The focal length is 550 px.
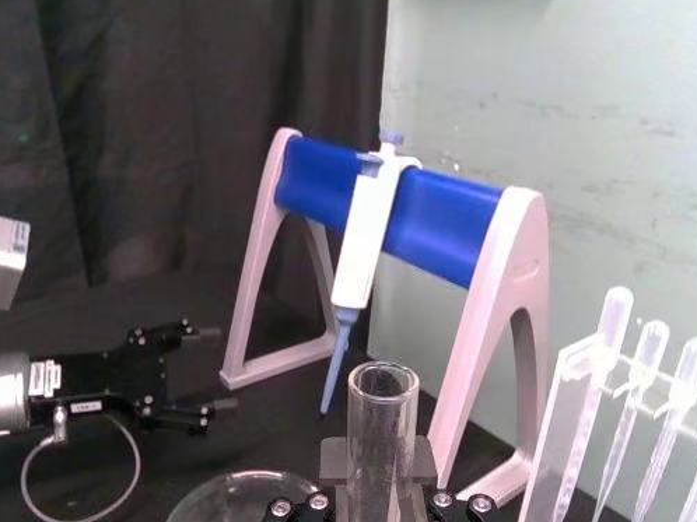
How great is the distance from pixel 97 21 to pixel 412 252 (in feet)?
1.854

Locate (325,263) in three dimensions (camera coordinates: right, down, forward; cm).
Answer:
(-2.7, 0.4, 63.8)

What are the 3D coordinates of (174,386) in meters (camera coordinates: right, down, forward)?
(-0.194, 0.140, 0.602)

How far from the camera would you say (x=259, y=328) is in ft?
2.431

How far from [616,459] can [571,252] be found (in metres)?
0.463

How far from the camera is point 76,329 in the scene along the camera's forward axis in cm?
71.2

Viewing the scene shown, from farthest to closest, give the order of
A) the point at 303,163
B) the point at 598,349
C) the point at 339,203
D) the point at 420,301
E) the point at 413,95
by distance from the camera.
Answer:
the point at 420,301 > the point at 413,95 > the point at 303,163 > the point at 339,203 > the point at 598,349

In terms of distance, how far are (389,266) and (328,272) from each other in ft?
1.365

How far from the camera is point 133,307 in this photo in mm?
775

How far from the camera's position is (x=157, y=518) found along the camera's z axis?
17.16 inches

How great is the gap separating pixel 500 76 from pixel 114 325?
0.632 meters

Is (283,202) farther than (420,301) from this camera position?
No

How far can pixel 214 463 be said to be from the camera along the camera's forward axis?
1.643 ft

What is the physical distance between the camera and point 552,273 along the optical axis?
2.611ft

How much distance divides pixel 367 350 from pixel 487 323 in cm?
79.6

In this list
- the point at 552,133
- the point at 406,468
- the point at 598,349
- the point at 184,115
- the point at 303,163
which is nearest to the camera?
the point at 406,468

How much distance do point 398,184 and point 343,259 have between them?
0.236 ft

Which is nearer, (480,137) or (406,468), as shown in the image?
(406,468)

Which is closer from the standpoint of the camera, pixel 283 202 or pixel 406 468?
pixel 406 468

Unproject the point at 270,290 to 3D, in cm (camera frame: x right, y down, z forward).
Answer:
(-14.3, 5.4, 101.1)

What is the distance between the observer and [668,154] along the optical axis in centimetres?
64.6

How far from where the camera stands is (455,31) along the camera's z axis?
32.37 inches

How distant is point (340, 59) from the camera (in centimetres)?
87.5
